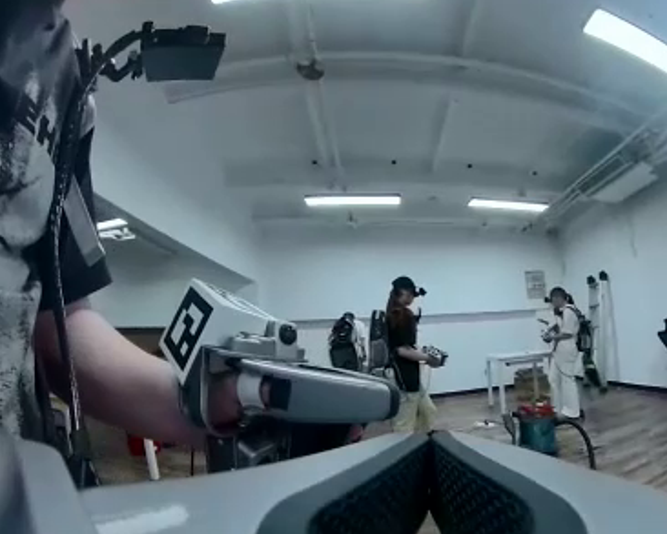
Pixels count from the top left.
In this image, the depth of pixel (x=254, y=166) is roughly 3.91 m.
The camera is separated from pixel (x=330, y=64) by 2.34 m.
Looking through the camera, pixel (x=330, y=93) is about 2.71 m away.
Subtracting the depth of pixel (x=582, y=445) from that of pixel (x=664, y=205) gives 0.48 m.
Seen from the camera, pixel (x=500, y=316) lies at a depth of 4.03 m.
